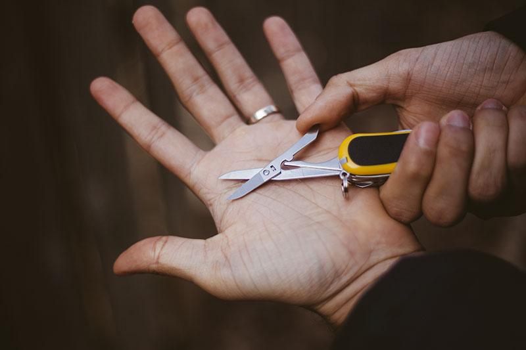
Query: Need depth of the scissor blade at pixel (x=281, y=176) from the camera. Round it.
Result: Around 7 inches
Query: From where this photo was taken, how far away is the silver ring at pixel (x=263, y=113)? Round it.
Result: Around 8 inches
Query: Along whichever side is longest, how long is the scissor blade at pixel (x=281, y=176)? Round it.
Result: Around 2 inches
